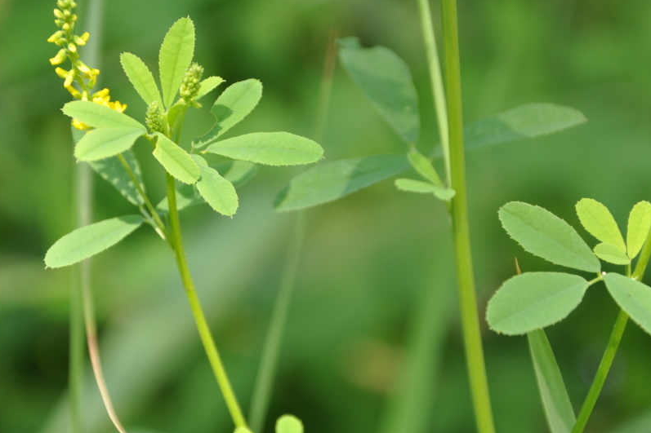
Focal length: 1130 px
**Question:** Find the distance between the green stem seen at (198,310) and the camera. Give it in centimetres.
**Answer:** Approx. 18.0 cm

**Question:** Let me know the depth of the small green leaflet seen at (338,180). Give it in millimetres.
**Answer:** Approx. 217 mm

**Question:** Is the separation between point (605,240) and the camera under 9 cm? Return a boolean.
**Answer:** False

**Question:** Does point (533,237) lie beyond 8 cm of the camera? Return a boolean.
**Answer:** True

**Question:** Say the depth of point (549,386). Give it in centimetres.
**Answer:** Approx. 19.8 cm

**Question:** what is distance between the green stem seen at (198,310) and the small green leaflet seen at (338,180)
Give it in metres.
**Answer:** Approx. 0.049 m

